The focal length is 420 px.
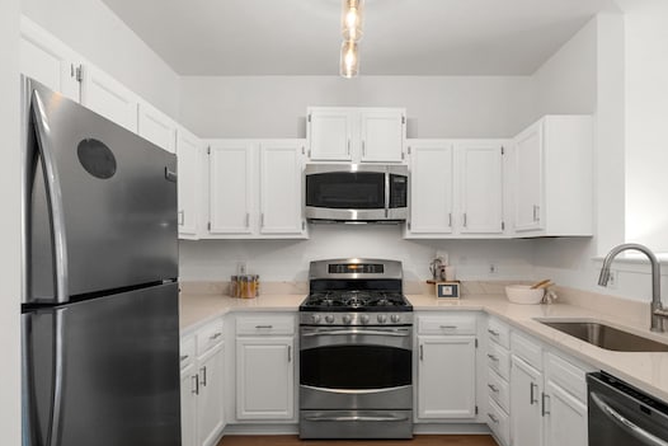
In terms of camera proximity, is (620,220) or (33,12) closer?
(33,12)

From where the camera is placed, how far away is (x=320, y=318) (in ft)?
9.40

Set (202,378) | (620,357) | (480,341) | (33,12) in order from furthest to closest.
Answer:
(480,341) > (202,378) > (33,12) > (620,357)

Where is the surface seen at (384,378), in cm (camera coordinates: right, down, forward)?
(35, 107, 282)

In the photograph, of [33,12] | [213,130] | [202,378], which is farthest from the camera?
[213,130]

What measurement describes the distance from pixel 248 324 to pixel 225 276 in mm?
771

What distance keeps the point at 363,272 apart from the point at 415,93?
1597mm

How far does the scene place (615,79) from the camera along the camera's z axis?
2.57 metres

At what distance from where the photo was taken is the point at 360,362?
111 inches

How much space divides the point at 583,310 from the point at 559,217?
608mm

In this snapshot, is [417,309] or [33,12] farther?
[417,309]

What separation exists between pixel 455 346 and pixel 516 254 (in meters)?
1.12

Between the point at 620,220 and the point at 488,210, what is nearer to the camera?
the point at 620,220

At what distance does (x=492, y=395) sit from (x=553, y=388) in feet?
3.12

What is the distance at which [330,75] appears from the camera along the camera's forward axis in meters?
3.59

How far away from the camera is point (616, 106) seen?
2.56 m

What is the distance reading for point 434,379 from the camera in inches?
113

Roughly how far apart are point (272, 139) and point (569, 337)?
2535 millimetres

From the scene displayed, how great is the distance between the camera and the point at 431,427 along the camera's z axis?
2892 mm

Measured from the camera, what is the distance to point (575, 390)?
1.61 metres

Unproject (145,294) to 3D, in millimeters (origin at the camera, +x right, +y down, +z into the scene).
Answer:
(-537, 205, 1222)

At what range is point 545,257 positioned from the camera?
127 inches

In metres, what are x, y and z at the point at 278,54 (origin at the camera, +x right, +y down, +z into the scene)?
(-0.40, -1.25, 3.21)
